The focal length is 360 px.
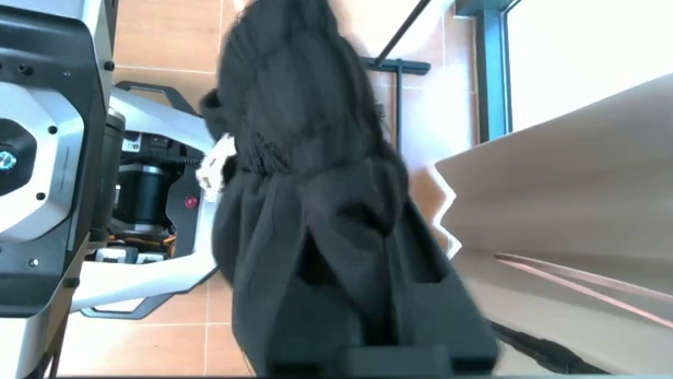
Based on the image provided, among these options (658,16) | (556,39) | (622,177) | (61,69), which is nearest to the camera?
(61,69)

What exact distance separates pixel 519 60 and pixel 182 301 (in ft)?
4.595

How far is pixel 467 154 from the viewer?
1025 millimetres

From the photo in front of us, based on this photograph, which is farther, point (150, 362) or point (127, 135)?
point (150, 362)

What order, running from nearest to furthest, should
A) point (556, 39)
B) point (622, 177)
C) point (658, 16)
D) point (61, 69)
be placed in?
point (61, 69)
point (622, 177)
point (658, 16)
point (556, 39)

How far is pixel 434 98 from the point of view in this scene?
4.125 ft

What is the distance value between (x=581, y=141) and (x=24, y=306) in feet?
2.753

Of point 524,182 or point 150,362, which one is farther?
point 150,362

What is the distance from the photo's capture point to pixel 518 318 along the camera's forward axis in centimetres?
80.6

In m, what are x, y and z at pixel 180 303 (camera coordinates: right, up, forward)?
(-0.511, -0.373, 1.140)

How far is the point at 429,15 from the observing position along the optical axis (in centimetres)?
127.6

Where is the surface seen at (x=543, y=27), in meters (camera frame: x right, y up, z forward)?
(0.650, 0.509, 1.101)

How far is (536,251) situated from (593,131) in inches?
11.63

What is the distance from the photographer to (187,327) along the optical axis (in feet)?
3.741

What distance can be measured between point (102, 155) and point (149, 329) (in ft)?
3.091

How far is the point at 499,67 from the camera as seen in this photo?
1254 mm

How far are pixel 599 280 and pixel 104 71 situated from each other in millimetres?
807

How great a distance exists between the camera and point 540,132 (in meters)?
0.749

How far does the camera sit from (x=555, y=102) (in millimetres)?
1033

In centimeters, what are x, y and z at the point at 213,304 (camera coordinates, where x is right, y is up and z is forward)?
(-40.9, -38.1, 115.7)

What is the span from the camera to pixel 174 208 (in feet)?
2.827

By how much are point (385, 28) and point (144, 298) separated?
1132mm

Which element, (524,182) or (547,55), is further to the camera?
(547,55)
